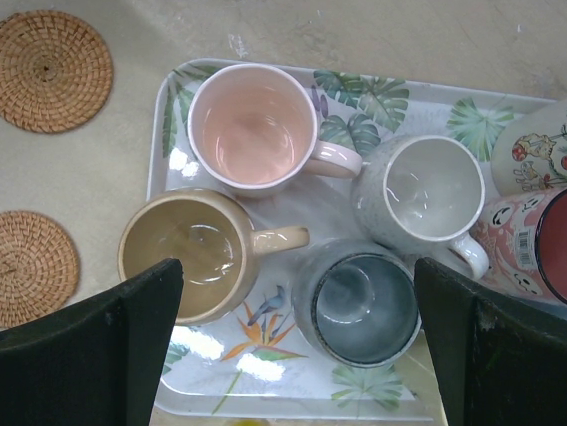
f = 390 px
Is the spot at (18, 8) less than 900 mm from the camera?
yes
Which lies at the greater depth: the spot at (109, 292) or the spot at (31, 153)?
the spot at (31, 153)
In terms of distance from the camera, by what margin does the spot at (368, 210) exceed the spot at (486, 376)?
about 207 mm
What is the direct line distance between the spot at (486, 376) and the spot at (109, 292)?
about 101 mm
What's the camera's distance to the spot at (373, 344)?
about 301 mm
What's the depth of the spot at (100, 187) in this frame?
about 350 mm
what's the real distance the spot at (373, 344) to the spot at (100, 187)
about 267 mm
